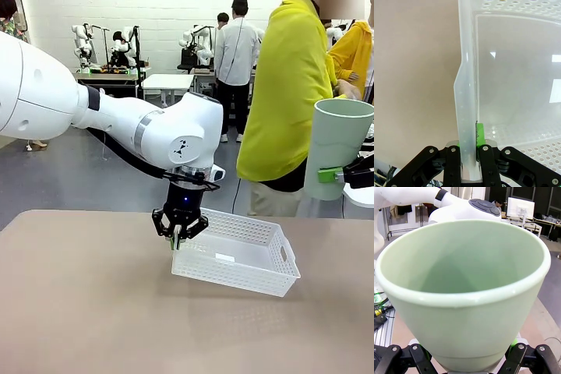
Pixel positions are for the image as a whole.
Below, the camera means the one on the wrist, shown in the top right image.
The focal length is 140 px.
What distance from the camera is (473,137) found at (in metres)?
0.108

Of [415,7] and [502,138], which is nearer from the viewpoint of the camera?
[415,7]

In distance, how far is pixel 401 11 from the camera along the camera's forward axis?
0.199 m

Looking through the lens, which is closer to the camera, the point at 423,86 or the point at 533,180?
the point at 533,180

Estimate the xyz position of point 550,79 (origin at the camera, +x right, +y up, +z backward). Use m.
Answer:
(0.136, 0.024, -0.205)

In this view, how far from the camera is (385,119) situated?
31.1 centimetres

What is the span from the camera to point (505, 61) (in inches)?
7.96

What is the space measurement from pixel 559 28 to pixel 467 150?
20.5 centimetres

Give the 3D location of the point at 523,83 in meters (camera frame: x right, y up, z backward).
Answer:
(0.089, 0.017, -0.212)

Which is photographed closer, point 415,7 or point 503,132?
point 415,7

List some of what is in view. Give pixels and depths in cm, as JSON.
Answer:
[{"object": "thin wall", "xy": [464, 97], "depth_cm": 9.7}]

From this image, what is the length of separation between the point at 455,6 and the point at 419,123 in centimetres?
23.7

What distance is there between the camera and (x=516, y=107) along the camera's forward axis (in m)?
0.229

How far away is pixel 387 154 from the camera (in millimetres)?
383

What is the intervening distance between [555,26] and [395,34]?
26.6cm

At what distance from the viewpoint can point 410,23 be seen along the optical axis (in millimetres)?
205

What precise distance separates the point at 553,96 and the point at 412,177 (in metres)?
0.239

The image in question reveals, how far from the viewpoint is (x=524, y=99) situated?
223mm
